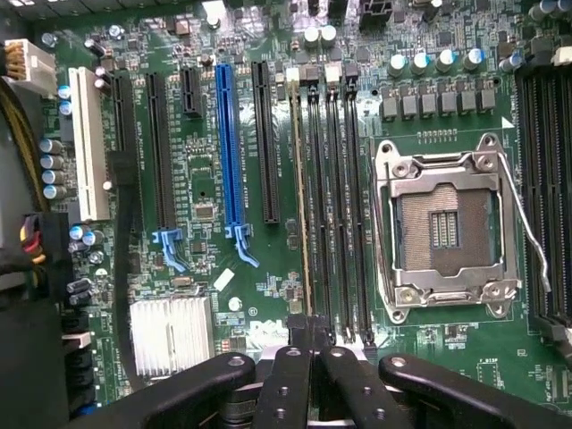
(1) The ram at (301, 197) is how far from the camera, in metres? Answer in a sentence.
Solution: From where the picture was taken, the ram at (301, 197) is about 0.200 metres away.
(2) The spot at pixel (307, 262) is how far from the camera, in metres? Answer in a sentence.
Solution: From where the picture was taken, the spot at pixel (307, 262) is about 0.201 metres away.
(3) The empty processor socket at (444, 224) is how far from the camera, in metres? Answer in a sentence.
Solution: From where the picture was taken, the empty processor socket at (444, 224) is about 0.195 metres away.
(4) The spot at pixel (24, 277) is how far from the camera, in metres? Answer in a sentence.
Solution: From where the picture was taken, the spot at pixel (24, 277) is about 0.174 metres away.
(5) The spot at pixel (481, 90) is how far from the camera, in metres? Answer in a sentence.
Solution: From where the picture was taken, the spot at pixel (481, 90) is about 0.192 metres away.
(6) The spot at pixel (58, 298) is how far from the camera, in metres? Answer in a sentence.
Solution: From where the picture was taken, the spot at pixel (58, 298) is about 0.199 metres away.
